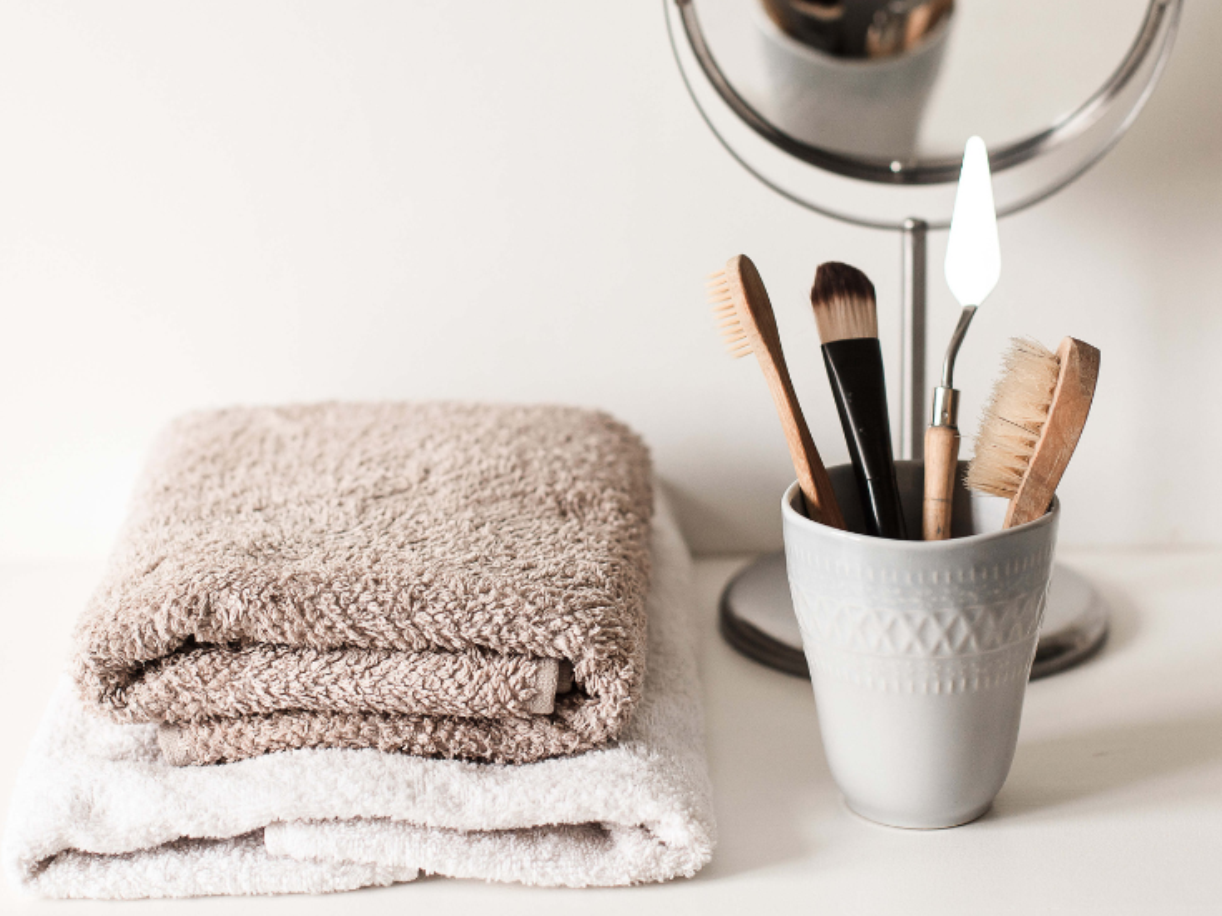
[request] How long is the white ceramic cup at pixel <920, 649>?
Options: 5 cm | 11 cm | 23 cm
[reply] 11 cm
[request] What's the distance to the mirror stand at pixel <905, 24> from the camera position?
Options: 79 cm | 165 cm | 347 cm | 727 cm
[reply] 79 cm
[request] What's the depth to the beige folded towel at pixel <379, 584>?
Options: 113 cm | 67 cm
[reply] 67 cm
